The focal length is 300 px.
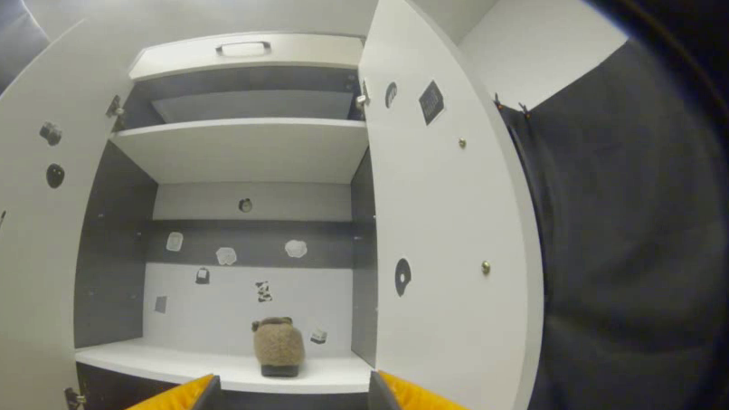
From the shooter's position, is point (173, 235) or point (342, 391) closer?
point (342, 391)

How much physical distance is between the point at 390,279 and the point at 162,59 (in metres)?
0.67

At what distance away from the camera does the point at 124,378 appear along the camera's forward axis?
0.33m

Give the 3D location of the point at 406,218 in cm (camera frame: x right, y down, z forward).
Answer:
(4.4, 1.5, 30.3)

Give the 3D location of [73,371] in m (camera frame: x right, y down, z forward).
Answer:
(-0.430, 0.268, 0.194)

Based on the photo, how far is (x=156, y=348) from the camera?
38.4cm

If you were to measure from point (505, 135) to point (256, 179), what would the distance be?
1.981ft

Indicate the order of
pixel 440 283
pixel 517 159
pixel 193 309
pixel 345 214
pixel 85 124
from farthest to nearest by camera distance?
1. pixel 345 214
2. pixel 193 309
3. pixel 85 124
4. pixel 440 283
5. pixel 517 159

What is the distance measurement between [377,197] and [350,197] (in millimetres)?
318

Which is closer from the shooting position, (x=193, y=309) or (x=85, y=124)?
(x=85, y=124)

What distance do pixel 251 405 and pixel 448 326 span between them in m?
0.57

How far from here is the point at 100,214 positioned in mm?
359

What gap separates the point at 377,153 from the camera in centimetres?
41.2

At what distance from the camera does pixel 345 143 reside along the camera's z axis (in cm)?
54.5

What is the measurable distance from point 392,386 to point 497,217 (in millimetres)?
122

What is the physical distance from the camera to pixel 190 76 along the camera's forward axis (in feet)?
1.54

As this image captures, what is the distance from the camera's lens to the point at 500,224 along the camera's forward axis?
0.16 m

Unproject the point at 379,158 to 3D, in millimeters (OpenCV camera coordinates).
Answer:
(23, -74, 405)

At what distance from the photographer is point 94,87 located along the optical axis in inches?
11.52

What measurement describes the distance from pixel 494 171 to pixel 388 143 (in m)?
0.21

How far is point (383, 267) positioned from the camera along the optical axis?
360mm

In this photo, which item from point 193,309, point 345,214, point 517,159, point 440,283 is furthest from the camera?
point 345,214

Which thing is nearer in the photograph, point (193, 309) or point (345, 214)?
point (193, 309)
